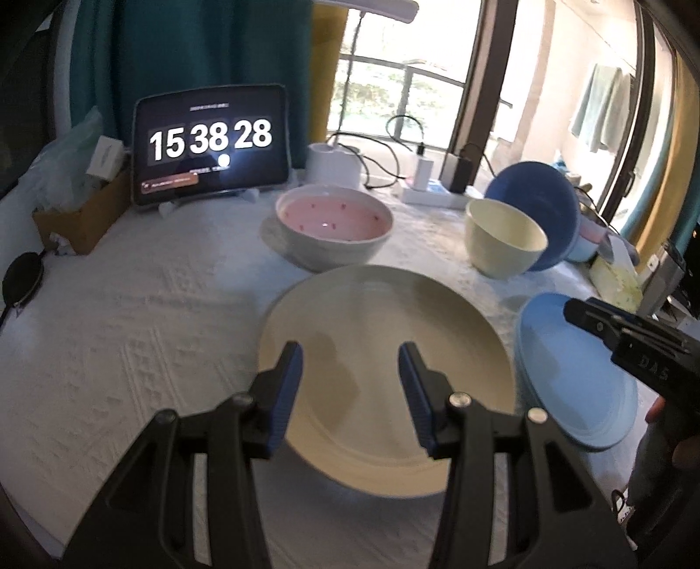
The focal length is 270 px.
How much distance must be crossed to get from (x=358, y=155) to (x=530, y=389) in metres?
0.376

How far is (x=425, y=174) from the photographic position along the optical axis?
40.5 centimetres

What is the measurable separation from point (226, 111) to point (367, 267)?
320 mm

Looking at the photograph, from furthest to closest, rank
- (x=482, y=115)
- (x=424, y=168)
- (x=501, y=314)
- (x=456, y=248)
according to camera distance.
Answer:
(x=482, y=115) → (x=424, y=168) → (x=456, y=248) → (x=501, y=314)

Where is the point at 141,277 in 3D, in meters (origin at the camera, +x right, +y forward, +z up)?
(-0.213, 0.217, 0.004)

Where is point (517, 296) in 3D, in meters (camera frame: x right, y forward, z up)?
(0.215, 0.290, -0.018)

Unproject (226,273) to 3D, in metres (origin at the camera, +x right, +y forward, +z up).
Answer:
(-0.119, 0.245, 0.008)

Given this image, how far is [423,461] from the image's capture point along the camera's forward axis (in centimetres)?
13.9

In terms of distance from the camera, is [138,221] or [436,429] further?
[138,221]

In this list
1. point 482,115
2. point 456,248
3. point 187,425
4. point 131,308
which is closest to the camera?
point 187,425

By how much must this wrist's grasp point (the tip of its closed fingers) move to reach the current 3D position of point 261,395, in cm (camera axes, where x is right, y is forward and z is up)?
(-2.8, -5.0, -0.3)

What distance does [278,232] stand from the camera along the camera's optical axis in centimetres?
31.0

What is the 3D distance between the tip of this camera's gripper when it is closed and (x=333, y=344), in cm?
7.8

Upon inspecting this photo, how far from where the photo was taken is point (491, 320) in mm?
254

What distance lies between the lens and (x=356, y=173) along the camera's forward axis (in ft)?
1.323

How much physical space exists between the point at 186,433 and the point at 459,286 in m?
0.291

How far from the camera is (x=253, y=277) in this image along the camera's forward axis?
247 millimetres

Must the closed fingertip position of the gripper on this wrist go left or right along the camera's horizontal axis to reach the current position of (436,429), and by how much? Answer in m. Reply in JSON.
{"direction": "right", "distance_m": 0.027}

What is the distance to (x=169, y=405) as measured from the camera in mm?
141

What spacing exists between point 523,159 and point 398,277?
2479 mm

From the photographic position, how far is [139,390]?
140 mm

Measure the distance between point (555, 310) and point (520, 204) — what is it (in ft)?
0.671

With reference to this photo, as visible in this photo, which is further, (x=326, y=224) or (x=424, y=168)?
(x=424, y=168)

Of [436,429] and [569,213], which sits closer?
[436,429]

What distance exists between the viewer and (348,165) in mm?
389

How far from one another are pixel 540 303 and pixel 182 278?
1.271ft

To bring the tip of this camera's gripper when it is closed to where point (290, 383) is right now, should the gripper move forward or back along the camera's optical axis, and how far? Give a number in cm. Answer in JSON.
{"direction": "back", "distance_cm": 3.6}
